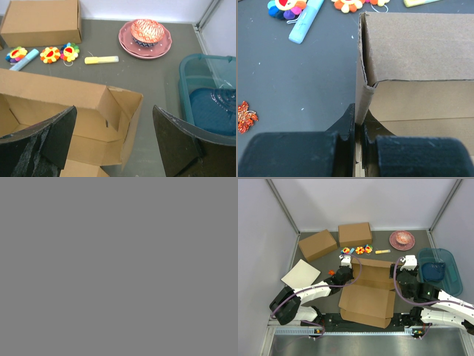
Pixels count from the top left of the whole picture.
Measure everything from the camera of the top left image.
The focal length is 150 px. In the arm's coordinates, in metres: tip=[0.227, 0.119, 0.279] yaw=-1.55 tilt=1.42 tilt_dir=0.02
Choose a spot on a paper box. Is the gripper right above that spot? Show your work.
Paper box: pixel (48, 92)
Spot straight below the gripper: (112, 149)
Offset right in the picture ≈ -0.112 m
Offset up in the picture ≈ 0.064 m
Picture right, in the arm's axes = (cos(yaw), sin(yaw)) = (cos(-1.55), sin(-1.55)) = (0.021, -1.000)
Picture up, in the arm's axes = (-sin(yaw), cos(yaw)) = (1.000, 0.021)
Move = offset right * picture right + offset up * picture up = -0.112 * (0.021, -1.000) + 0.064 * (1.000, 0.021) = (0.062, 0.113) m
Goal = tip + move = (0.227, 0.119) + (0.062, 0.113) = (0.289, 0.232) m
Length of the move = sqrt(0.062^2 + 0.113^2) = 0.129 m
Lined up (within 0.02 m)? 0.129 >= 0.02, so no
